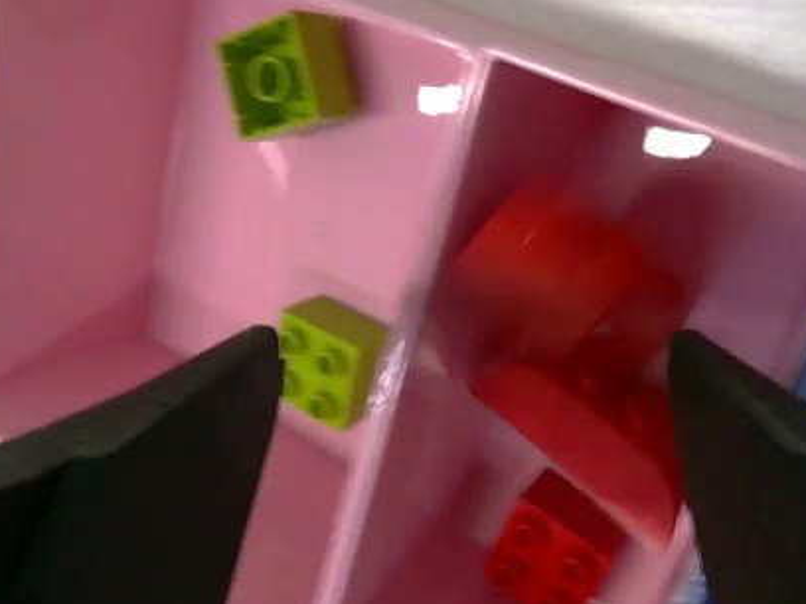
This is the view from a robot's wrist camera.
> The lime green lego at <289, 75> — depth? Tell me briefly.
I'd estimate 224 mm.
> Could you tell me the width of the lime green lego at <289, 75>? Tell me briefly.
I'd put it at 36 mm.
